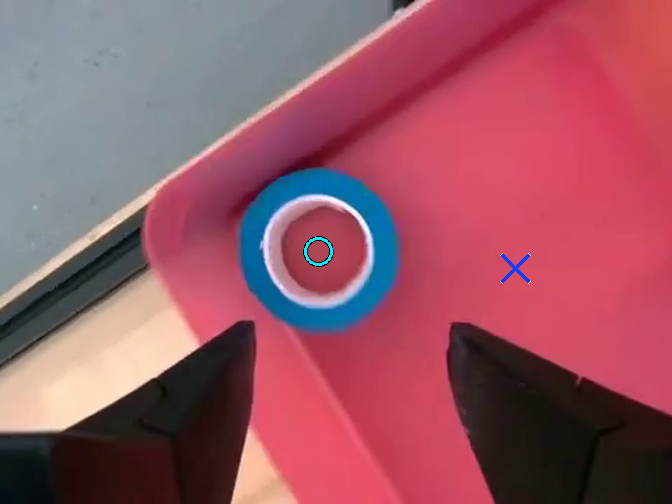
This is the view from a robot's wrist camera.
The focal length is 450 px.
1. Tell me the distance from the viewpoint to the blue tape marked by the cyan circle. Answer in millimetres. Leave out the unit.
188
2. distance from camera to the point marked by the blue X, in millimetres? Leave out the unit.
180
